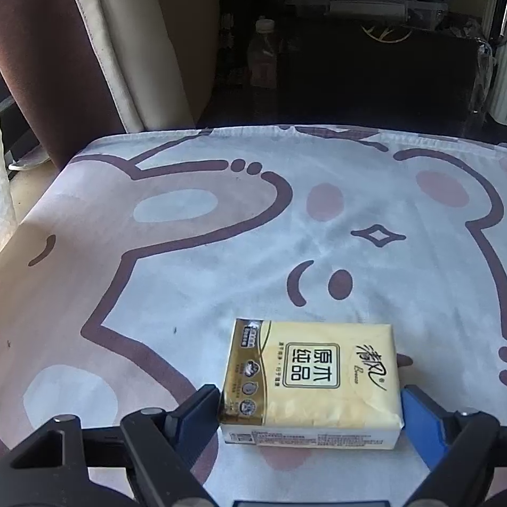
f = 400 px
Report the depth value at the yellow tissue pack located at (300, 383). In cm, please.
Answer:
15.0
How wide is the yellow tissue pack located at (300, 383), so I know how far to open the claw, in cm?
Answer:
6.7
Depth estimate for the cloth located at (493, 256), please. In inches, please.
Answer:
10.5
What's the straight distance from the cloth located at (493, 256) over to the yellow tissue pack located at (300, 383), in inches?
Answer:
7.5
